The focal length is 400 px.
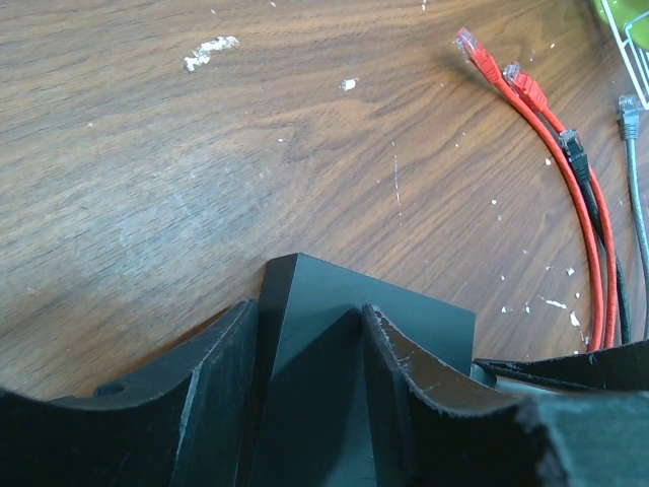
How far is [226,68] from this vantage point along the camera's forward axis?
0.531 feet

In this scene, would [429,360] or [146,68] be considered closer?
[429,360]

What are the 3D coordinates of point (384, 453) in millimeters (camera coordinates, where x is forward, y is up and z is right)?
(95, -50, 13)

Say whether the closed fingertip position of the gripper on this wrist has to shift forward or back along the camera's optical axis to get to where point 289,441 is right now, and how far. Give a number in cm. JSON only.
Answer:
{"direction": "back", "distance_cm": 2.0}

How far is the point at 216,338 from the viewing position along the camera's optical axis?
105mm

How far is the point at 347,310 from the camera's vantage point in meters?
0.147

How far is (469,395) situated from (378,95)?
0.174m

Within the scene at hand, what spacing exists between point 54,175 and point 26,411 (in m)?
0.110

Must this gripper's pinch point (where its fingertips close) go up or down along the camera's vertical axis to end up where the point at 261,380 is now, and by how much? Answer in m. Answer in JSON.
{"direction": "down", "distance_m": 0.020}

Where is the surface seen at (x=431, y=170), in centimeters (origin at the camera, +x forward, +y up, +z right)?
(22.2, 4.3, 5.6)

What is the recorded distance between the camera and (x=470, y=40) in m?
0.240

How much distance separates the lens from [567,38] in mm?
342

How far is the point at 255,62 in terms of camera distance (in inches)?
6.67

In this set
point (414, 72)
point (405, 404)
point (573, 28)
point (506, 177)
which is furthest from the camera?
point (573, 28)

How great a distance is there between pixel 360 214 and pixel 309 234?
0.100ft

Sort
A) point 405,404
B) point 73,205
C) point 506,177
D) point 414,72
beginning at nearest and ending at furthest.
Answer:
point 405,404, point 73,205, point 414,72, point 506,177

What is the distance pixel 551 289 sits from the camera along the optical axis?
0.899 ft

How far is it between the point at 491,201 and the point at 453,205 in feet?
0.121

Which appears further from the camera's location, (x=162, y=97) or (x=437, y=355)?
(x=437, y=355)

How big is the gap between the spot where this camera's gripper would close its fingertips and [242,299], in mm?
27

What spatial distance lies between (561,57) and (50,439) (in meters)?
0.407

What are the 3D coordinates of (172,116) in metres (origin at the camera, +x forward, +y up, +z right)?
(0.147, 0.049, -0.059)

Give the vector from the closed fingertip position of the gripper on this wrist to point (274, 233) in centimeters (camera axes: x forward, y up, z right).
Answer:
(1.5, 3.0, -1.5)

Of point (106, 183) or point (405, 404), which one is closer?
point (405, 404)

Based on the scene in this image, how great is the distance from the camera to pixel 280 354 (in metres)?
0.131

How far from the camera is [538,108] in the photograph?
284mm

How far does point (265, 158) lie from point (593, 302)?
0.283 metres
